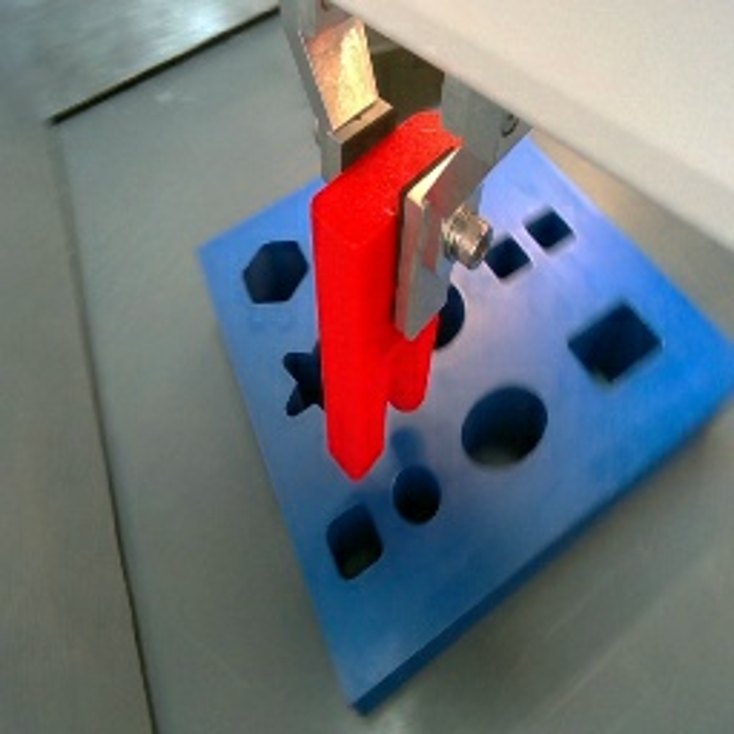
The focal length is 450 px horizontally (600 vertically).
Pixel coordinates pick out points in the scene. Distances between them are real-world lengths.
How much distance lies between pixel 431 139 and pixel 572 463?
13.9 centimetres

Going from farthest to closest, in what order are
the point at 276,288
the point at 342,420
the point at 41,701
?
1. the point at 276,288
2. the point at 41,701
3. the point at 342,420

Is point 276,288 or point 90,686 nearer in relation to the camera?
point 90,686

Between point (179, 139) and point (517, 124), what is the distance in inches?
16.76

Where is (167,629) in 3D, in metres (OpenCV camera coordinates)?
(-0.105, 0.107, 0.245)

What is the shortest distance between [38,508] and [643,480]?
0.336 m

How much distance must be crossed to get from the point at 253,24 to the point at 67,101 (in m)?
0.218

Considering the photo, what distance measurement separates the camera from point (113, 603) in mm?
241

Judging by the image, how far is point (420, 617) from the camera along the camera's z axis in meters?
0.189

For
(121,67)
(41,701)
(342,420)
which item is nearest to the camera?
(342,420)

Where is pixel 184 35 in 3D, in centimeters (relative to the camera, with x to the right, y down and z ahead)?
(-20.3, -29.5, 52.2)

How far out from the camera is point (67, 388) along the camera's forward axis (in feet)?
0.979

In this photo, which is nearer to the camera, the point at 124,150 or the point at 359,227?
the point at 359,227

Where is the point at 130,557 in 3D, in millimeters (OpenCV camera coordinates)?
(-136, 84, 265)

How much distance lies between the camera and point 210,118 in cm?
45.2

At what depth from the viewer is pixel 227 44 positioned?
513mm

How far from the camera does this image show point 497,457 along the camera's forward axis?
10.32 inches

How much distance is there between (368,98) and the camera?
0.432 feet

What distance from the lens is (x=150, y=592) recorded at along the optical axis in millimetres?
255

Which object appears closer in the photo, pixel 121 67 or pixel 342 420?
pixel 342 420

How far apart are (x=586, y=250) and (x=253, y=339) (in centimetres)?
19.9

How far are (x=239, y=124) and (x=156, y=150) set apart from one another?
3.30 inches

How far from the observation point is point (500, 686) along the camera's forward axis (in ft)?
0.712
